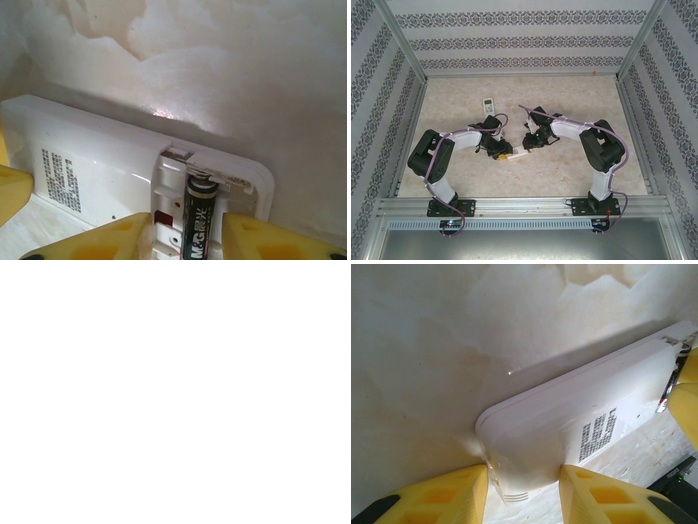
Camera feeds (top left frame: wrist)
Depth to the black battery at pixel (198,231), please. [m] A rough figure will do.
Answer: 0.09m.
